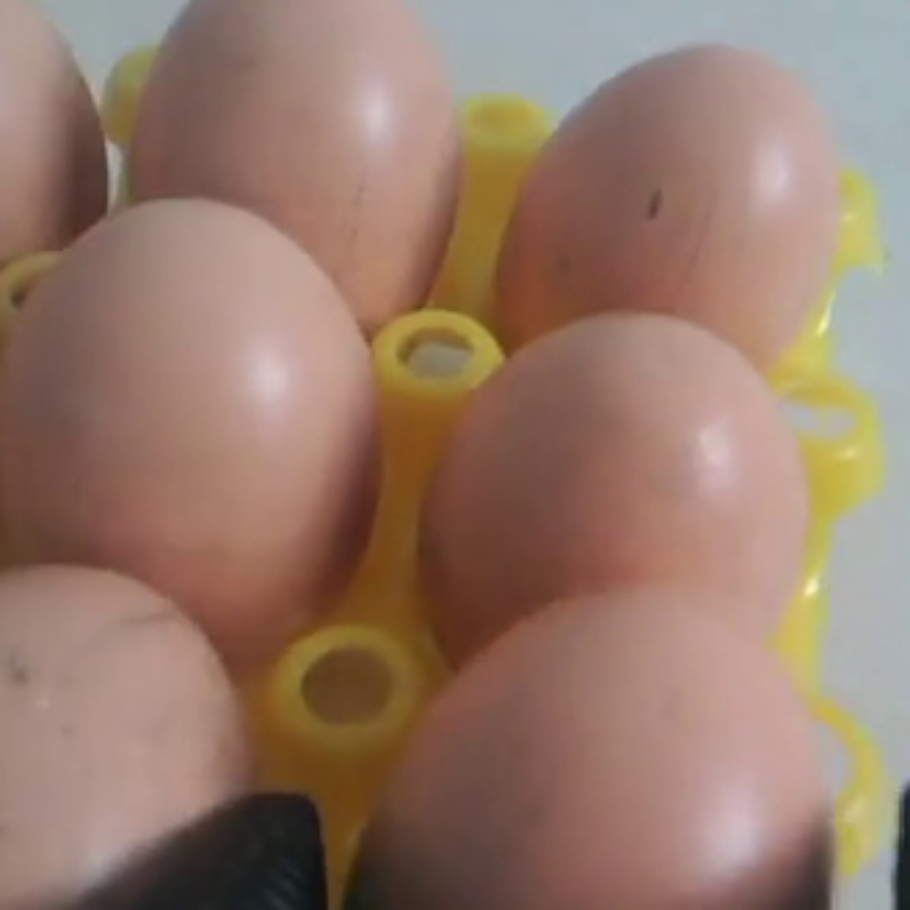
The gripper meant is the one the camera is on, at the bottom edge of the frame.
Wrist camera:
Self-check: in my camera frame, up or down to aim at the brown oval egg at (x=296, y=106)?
Up.
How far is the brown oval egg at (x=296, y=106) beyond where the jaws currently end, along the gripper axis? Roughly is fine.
About 6 centimeters.
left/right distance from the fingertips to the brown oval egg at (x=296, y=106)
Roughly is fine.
Left by 3 centimeters.
